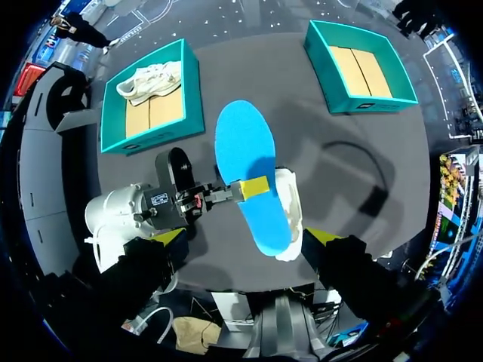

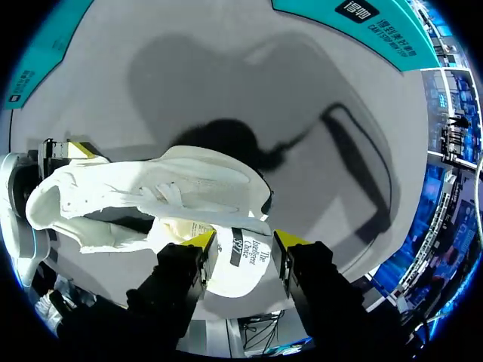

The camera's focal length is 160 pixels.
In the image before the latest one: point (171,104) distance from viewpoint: 489 mm
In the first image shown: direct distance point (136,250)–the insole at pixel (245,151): 191 mm
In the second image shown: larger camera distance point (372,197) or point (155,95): point (372,197)
